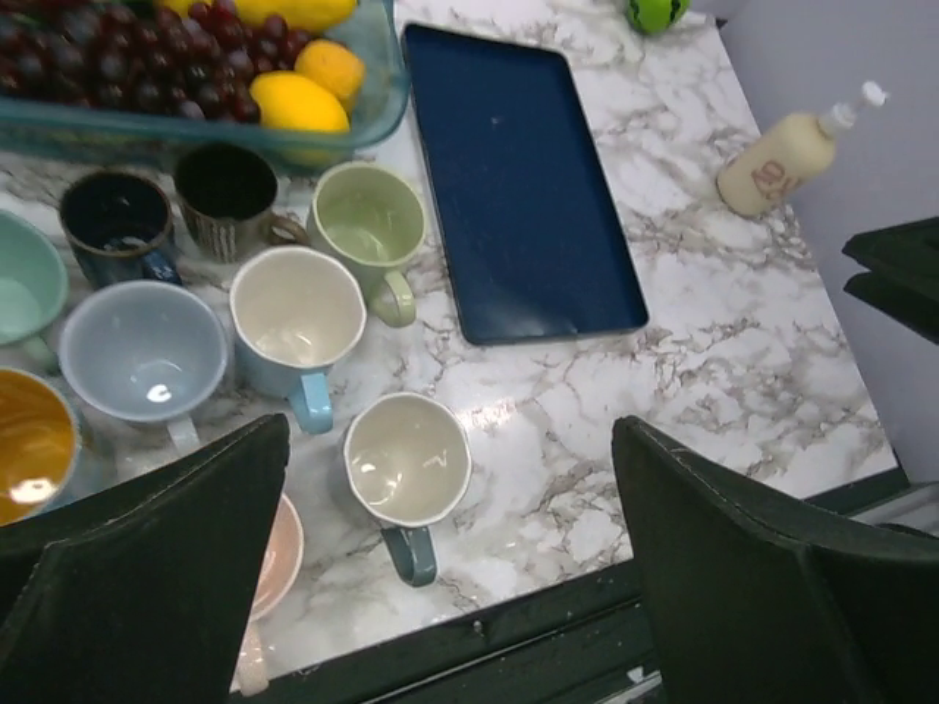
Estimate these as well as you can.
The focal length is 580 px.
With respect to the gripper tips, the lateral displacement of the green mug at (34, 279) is 11.5 inches to the left.
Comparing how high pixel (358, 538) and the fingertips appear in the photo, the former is lower.
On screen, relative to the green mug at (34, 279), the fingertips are lower.
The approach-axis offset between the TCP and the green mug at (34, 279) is 8.2 inches.
